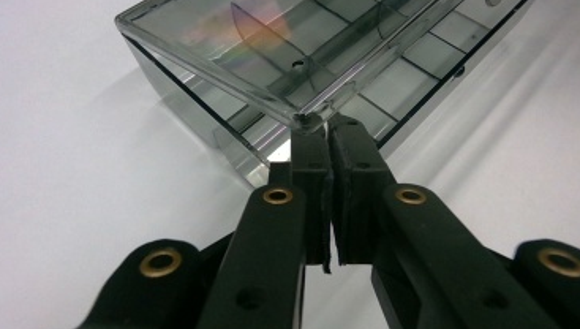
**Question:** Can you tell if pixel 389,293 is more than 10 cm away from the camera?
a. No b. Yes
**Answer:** a. No

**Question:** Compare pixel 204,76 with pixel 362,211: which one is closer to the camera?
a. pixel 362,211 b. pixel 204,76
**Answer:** a. pixel 362,211

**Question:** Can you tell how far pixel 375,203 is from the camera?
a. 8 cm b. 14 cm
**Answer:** a. 8 cm

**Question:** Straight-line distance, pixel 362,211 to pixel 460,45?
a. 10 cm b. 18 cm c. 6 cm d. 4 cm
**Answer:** b. 18 cm

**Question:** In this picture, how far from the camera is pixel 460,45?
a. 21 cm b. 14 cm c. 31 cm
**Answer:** a. 21 cm

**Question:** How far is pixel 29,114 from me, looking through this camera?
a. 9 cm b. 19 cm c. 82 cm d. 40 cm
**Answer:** b. 19 cm

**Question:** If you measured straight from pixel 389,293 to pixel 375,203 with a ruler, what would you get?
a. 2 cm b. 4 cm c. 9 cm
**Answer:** a. 2 cm

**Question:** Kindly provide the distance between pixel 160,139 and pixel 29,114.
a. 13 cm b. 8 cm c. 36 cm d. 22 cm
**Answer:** b. 8 cm

